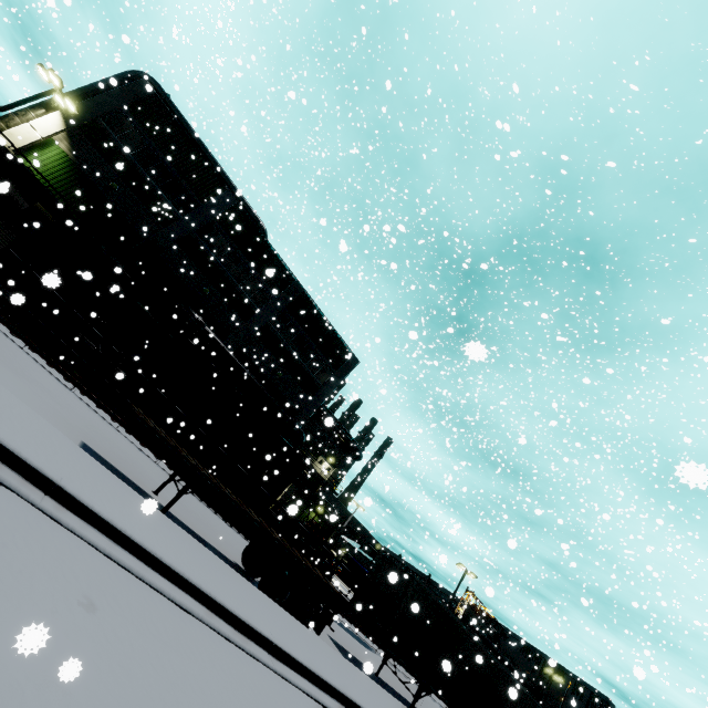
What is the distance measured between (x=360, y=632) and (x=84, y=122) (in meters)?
34.3

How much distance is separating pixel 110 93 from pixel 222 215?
9.10 meters

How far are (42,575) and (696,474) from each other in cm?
562

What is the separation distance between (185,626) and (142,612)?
94 cm

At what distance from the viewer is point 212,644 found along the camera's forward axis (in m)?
5.54

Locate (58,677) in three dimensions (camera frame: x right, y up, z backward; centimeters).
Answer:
(-242, -265, -290)

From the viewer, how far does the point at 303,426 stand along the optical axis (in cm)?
4575

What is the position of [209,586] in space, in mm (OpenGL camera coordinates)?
(-2673, -4312, -6555)

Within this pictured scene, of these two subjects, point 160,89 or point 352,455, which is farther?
point 352,455

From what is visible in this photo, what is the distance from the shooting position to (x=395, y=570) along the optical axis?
1566 cm

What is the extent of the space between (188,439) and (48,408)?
9.62 meters

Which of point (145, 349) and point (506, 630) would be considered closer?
point (145, 349)

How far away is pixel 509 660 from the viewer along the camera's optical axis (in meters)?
61.9

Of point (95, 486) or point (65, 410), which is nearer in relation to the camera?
point (95, 486)

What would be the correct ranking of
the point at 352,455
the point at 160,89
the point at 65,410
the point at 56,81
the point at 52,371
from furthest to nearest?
the point at 352,455, the point at 160,89, the point at 56,81, the point at 52,371, the point at 65,410

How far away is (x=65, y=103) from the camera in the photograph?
20812 mm

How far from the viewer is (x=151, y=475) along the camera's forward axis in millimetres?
13094

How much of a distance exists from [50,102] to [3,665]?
29727 millimetres

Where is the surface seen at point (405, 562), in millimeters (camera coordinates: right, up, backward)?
(10099, -40940, -69500)

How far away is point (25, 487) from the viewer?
4.90 meters

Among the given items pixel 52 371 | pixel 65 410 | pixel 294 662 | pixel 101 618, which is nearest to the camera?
pixel 101 618

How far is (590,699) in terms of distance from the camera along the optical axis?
206 feet

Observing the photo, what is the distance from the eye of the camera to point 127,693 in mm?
3342
